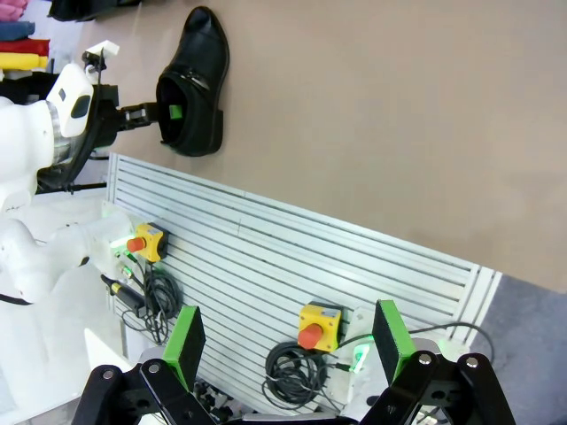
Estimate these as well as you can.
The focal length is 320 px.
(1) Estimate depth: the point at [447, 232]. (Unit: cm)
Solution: 38.3 cm
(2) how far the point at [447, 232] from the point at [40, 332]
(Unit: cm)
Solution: 196.2 cm
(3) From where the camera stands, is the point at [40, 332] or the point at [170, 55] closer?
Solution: The point at [170, 55]
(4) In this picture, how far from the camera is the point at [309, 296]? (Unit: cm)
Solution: 64.8 cm
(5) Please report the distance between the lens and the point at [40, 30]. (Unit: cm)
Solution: 247.5 cm
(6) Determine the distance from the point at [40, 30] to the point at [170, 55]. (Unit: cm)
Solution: 374.0 cm
